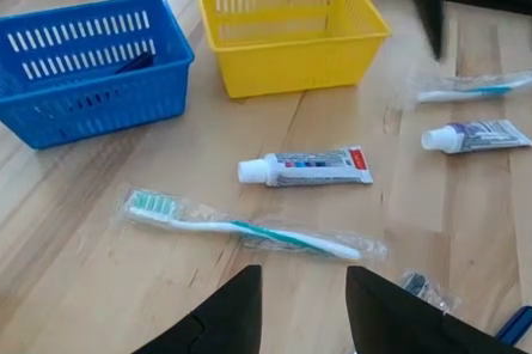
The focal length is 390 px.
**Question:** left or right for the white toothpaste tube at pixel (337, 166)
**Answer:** From what I can see, right.

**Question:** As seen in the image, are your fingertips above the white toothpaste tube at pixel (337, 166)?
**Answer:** No.

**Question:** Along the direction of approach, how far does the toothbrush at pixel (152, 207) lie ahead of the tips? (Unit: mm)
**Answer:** The toothbrush at pixel (152, 207): 153mm.

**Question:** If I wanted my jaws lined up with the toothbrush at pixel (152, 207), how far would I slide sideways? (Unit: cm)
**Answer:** It's 9cm to the left.

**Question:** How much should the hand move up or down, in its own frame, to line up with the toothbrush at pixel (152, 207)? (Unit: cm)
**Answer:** It's 3cm down in the gripper's frame.

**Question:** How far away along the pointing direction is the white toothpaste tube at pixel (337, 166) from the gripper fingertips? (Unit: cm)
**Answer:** Roughly 19cm.

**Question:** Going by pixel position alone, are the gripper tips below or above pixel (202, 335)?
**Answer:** In the picture, the gripper tips are above pixel (202, 335).

